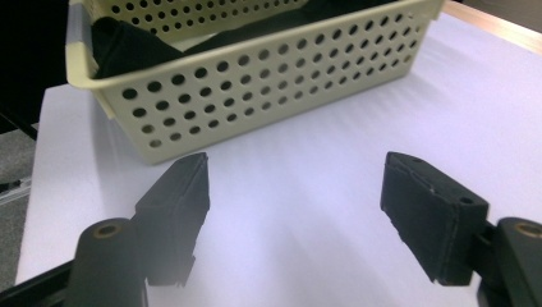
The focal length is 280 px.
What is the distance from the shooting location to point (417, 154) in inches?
8.48

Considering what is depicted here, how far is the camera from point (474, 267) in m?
0.07

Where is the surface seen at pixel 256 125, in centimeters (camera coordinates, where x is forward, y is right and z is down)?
(23.8, -1.2, -2.3)

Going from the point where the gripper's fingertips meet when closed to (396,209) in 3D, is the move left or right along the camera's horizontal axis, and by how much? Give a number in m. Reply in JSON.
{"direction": "right", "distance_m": 0.032}

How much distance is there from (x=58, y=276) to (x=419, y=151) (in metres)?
0.23

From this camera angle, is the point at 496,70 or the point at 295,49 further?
the point at 496,70

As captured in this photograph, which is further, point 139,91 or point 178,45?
point 178,45

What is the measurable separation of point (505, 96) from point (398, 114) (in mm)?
106

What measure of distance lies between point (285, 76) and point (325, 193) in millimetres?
93

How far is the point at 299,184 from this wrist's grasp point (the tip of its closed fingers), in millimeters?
92

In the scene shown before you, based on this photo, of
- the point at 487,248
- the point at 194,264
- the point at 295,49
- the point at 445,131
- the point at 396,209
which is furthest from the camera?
the point at 445,131

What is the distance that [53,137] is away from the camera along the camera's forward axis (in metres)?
0.25

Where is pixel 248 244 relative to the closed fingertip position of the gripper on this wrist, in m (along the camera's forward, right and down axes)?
(0.062, -0.023, 0.051)

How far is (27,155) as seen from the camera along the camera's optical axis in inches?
46.48

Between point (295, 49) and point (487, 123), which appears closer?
point (295, 49)

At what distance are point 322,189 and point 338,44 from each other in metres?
0.11

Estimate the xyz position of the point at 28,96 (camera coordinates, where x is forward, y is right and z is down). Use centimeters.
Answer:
(103.8, -91.0, -21.3)

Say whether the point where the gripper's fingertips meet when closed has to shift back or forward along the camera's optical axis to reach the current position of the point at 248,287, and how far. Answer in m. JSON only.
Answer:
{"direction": "forward", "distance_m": 0.045}

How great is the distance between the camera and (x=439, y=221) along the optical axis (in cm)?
7.2

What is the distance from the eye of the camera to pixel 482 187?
0.632 feet

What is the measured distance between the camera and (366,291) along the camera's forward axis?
15.3 centimetres

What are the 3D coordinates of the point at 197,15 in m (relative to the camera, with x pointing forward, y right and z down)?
(0.338, -0.089, -0.168)

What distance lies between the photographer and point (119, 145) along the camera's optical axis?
0.24 m

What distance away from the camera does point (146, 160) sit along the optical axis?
21.3 cm

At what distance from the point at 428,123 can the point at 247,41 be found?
168 millimetres

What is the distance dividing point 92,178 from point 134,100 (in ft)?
0.28

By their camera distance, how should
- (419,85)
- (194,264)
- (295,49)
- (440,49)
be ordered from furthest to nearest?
(440,49) > (419,85) > (295,49) > (194,264)
